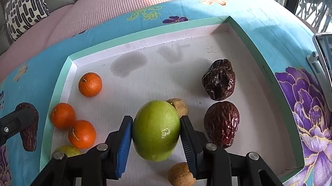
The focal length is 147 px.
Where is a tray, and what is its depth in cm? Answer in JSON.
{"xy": [132, 37], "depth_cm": 22.4}
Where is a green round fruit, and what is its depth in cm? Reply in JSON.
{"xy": [155, 130], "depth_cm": 10.0}
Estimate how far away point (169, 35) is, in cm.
22.2
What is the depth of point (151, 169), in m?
0.131
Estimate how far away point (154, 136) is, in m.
0.099
